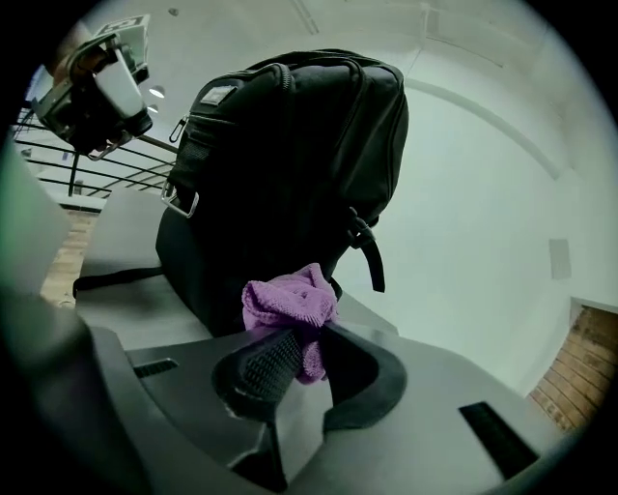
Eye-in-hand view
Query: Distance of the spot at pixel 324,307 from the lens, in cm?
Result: 10.3 cm
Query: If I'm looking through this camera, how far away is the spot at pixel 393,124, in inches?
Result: 5.4 in
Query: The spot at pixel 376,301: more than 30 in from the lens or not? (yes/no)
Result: no
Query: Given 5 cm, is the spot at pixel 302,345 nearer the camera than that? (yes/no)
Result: no
